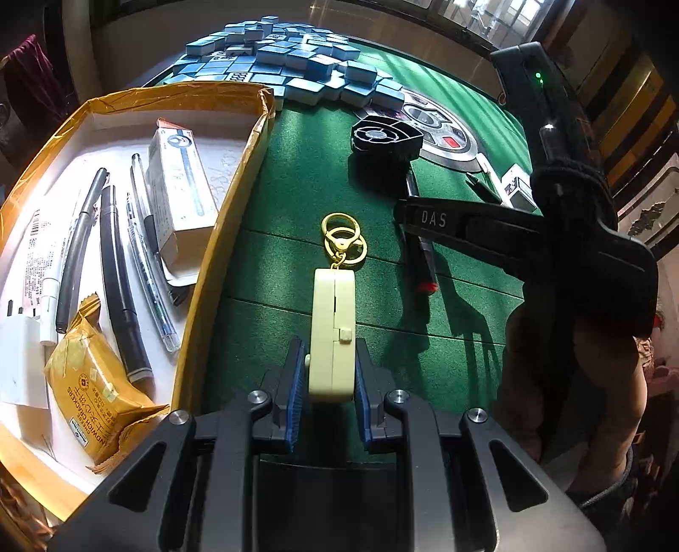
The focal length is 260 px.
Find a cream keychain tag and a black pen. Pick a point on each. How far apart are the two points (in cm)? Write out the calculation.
Cream keychain tag: at (331, 361), depth ≈ 10.1 cm
Black pen: at (116, 284), depth ≈ 11.0 cm
Difference across the image ≈ 12.1 cm
Depth difference = 11.0 - 10.1 = 0.9 cm
Distance = sqrt(difference across the image^2 + depth difference^2) = sqrt(12.1^2 + 0.9^2) = 12.1 cm
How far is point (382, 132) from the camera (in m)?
0.206
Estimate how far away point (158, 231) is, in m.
0.128
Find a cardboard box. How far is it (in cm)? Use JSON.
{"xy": [185, 211], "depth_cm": 12.7}
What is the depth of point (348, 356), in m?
0.103
